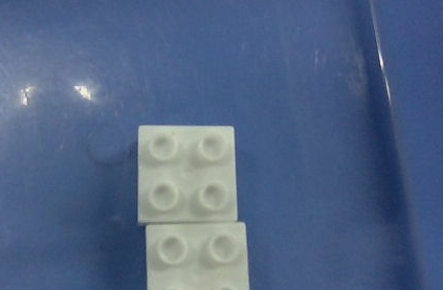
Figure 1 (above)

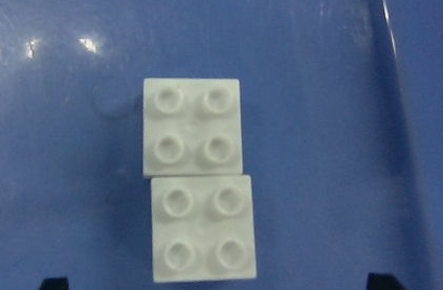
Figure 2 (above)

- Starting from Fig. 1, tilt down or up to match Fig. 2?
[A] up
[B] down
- [B]
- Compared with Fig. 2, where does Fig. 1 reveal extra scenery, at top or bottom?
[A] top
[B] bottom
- [A]
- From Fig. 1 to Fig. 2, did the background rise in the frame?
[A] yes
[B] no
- [A]
